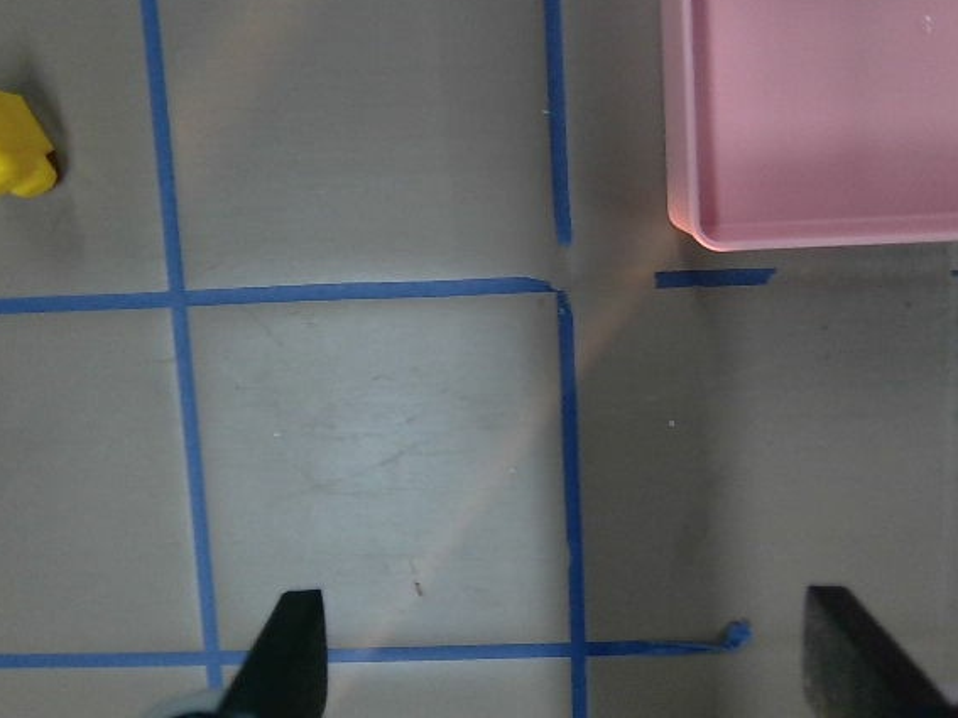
Input: i need the depth for the yellow block
(Unit: inches) A rough figure will do. Leave out the unit.
Output: 17
Input: What lateral offset do the fingertips have to make up to be aligned with the yellow block? (Unit: inches) A rough figure will do. Leave out the unit. Count right as positive.
Output: -11
